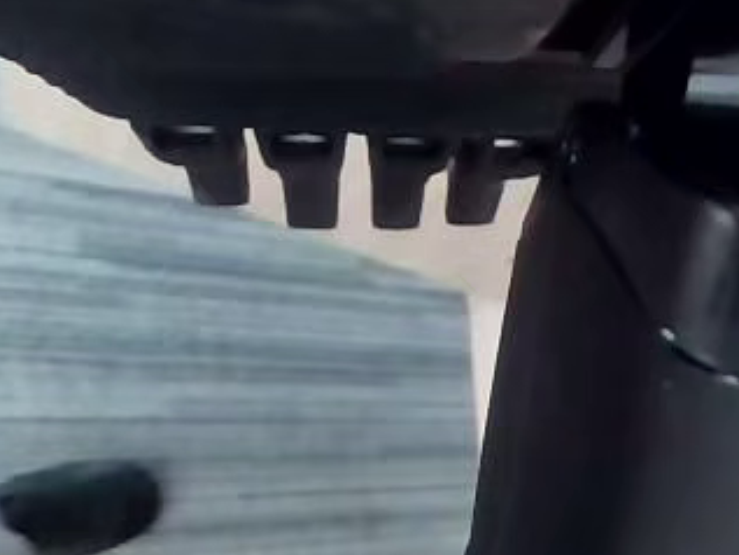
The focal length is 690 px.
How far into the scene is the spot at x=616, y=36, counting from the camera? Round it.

I'd say 7cm.

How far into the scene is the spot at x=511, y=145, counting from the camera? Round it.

I'd say 11cm.

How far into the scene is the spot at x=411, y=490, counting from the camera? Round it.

I'd say 65cm.

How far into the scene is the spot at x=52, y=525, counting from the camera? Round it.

I'd say 51cm.

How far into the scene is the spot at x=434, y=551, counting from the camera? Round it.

I'd say 64cm.

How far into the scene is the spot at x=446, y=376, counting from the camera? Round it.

I'd say 70cm.

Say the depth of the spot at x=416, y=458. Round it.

The spot at x=416, y=458 sits about 66cm away.

